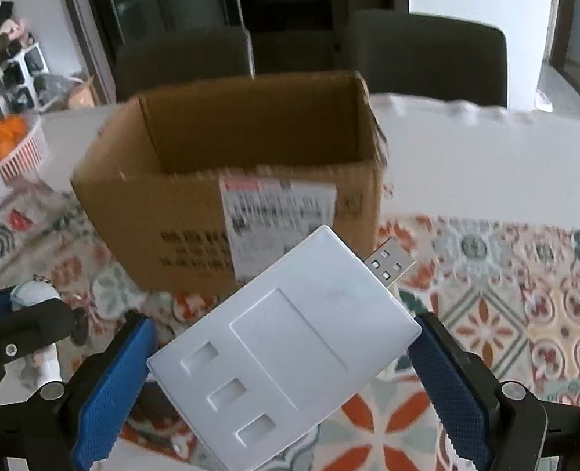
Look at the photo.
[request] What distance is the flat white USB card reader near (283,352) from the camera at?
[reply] 10.3 cm
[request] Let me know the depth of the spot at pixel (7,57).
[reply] 126.2 cm
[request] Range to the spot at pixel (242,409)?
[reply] 9.7 cm
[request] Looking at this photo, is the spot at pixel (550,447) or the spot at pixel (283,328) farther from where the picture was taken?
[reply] the spot at pixel (283,328)
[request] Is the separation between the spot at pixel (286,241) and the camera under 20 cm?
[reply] no
